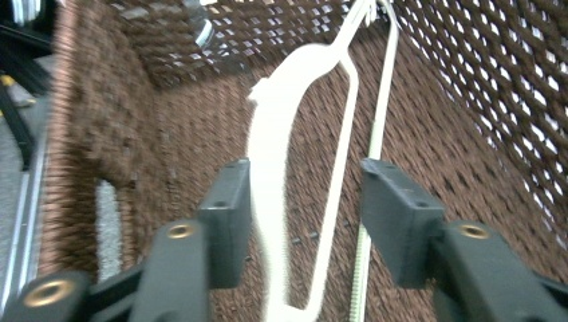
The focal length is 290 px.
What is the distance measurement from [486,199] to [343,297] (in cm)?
13.9

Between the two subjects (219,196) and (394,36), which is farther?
(394,36)

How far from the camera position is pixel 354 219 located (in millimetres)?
239

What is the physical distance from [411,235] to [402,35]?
30.2 cm

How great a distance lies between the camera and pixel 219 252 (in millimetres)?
75

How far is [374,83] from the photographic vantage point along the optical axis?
0.291m

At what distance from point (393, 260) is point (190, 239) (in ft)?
0.176

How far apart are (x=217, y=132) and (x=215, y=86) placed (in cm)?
5.3

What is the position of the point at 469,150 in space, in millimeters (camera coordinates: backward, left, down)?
(-250, -161, -9)

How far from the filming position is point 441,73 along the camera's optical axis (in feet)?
0.930

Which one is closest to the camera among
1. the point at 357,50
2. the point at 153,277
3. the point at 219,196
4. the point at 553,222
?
the point at 153,277

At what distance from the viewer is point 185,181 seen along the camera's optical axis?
0.256 meters

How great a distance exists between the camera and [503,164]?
0.794 ft

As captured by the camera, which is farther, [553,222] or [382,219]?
[553,222]

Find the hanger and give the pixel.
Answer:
[268,134]

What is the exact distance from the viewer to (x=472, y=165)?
0.802 ft

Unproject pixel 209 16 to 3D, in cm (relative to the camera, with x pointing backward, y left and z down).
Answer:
(-25.9, 6.7, -12.9)

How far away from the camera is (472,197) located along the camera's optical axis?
9.16 inches
